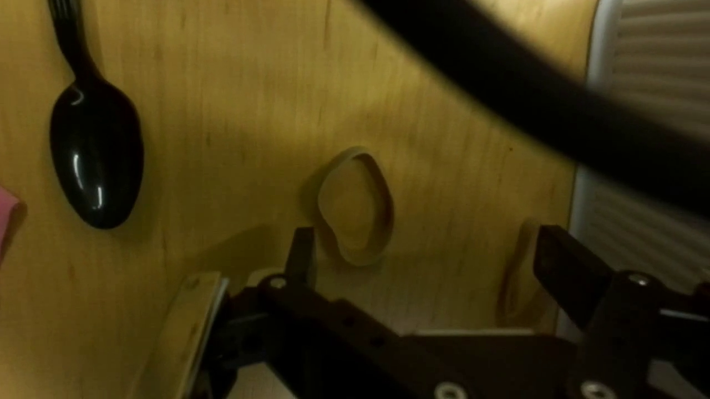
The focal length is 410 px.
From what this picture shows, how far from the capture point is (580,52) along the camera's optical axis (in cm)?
16.5

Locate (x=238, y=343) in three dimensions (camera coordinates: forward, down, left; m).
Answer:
(0.109, 0.038, 0.031)

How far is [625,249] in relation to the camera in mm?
162

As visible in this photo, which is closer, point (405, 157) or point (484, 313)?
point (405, 157)

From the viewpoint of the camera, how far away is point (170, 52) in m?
0.16

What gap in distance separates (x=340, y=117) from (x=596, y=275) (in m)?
0.11

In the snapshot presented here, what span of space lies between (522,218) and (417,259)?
52 millimetres

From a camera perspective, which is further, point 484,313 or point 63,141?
point 484,313

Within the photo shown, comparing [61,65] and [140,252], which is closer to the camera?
[61,65]

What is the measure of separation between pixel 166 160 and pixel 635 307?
0.566 ft

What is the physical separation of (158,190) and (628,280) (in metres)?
0.18

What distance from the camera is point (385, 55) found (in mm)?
164

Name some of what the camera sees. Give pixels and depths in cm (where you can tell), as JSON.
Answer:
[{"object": "glossy black spoon", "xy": [97, 149], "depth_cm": 15.7}, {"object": "smooth yellow-tan wooden worktop", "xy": [221, 138], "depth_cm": 17.2}, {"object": "brown rubber band", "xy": [386, 213]}, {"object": "white box", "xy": [660, 61]}]

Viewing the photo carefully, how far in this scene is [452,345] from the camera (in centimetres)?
9.3

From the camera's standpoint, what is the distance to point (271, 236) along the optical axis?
0.613 ft

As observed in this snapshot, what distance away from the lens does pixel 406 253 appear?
191mm

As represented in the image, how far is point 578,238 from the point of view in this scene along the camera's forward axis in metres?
0.19

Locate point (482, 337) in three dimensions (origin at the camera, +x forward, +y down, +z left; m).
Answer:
(0.095, 0.032, -0.030)
